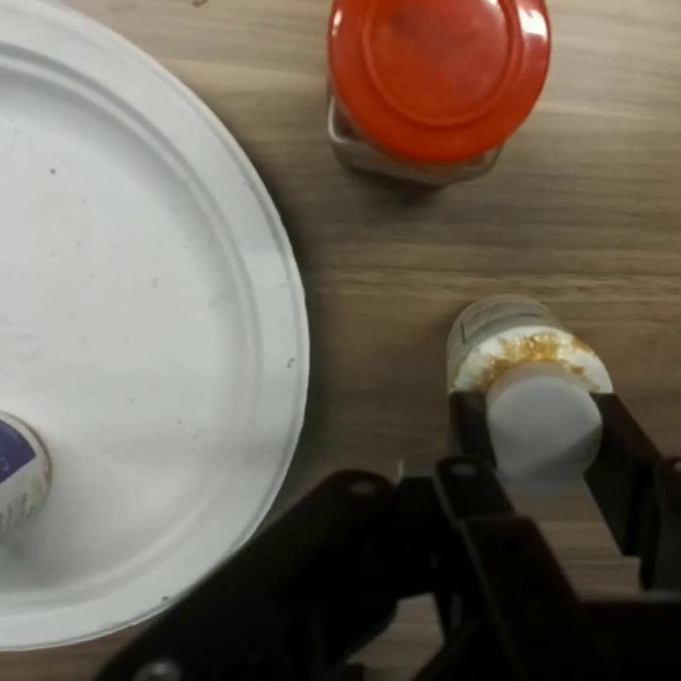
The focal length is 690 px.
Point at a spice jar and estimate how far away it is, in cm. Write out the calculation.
Location: (439, 62)
Edge pixels: (330, 92), (539, 92)
Size in pixels = 539 - 330 = 209 px
Physical size ~ 4.1 cm
Distance from the camera = focal length * physical size / size in pixels = 690 * 4.1 / 209 = 13.5 cm
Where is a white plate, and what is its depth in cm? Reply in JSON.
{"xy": [52, 275], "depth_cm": 23.8}
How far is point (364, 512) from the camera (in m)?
0.113
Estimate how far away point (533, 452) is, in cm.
16.0
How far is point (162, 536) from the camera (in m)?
0.249
